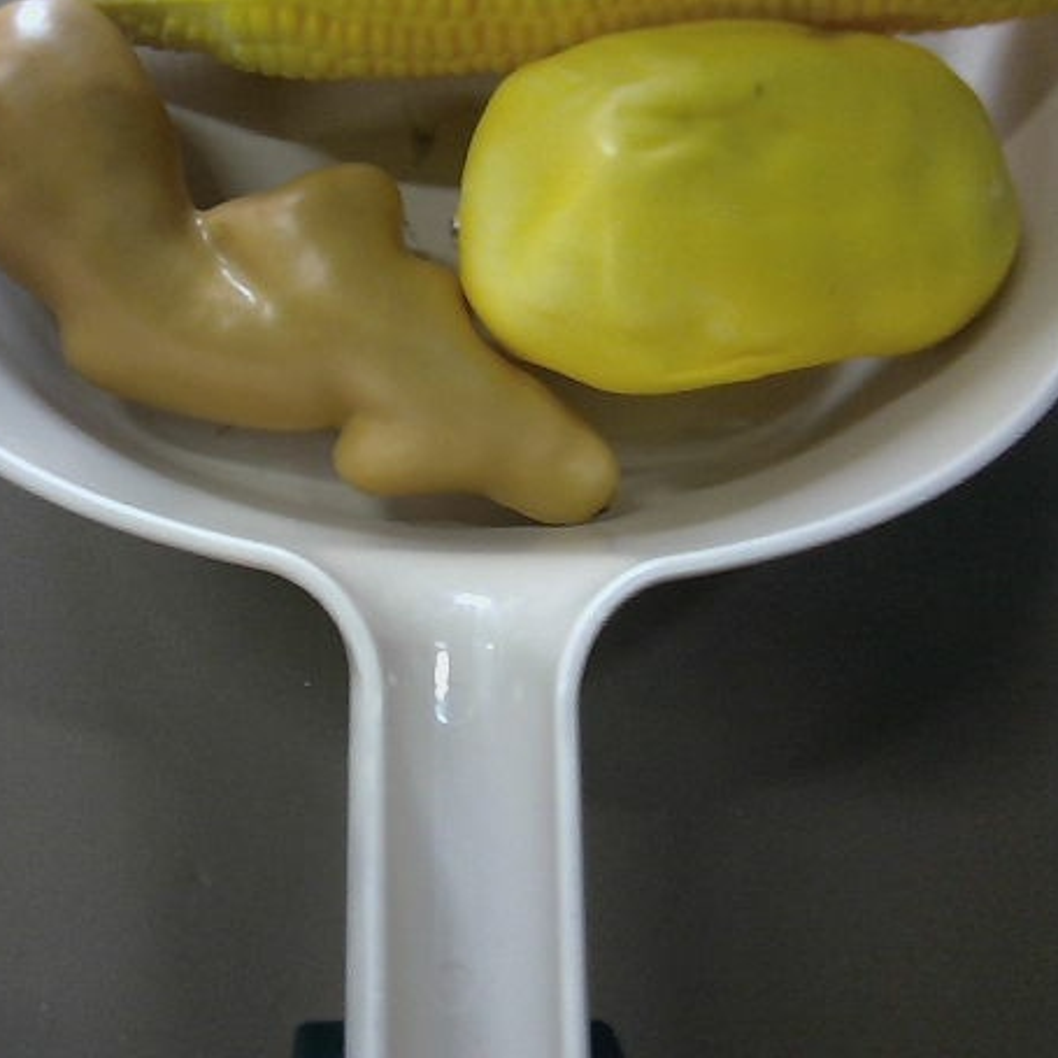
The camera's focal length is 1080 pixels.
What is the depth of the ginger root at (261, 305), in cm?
18.2
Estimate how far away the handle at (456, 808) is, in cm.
13.3
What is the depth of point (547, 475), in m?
0.181
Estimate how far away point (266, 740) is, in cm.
21.6
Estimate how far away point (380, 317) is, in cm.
17.5
